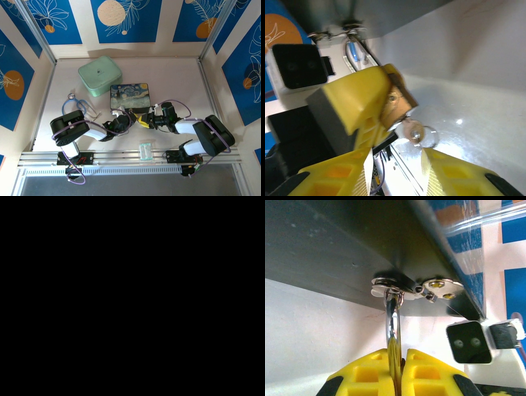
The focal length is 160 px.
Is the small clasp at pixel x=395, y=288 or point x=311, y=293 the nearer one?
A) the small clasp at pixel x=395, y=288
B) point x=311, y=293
A) the small clasp at pixel x=395, y=288

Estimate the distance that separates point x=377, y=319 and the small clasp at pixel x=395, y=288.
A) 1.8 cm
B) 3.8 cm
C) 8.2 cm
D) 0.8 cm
C) 8.2 cm

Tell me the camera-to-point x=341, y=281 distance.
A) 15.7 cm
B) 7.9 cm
B) 7.9 cm

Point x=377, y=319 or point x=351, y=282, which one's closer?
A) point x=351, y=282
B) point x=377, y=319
A) point x=351, y=282

